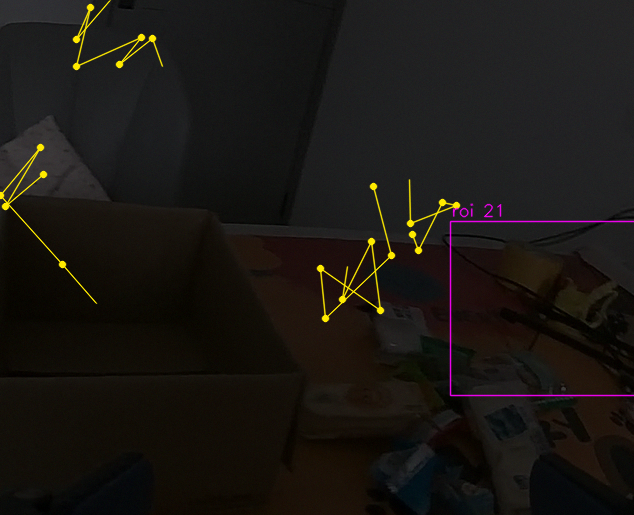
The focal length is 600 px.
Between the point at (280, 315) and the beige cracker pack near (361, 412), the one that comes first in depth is the beige cracker pack near (361, 412).
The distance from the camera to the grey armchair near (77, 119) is 1.11 m.
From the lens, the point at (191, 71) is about 1.99 m away.
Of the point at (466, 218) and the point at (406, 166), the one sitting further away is the point at (406, 166).
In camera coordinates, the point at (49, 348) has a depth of 0.40 m.
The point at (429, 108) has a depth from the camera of 1.62 m.
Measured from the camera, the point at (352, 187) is 1.98 m away.
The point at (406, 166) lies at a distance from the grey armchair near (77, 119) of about 0.95 m.
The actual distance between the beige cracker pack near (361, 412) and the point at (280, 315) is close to 0.18 m.
